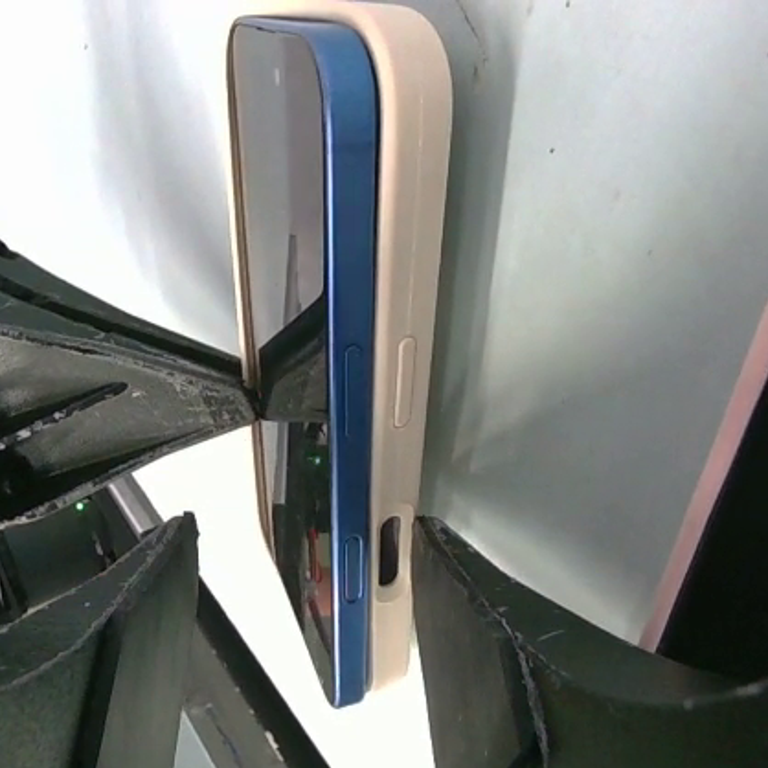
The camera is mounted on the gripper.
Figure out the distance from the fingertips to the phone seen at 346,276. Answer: 56 mm
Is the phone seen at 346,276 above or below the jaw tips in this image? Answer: above
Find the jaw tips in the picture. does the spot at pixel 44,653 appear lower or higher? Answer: lower
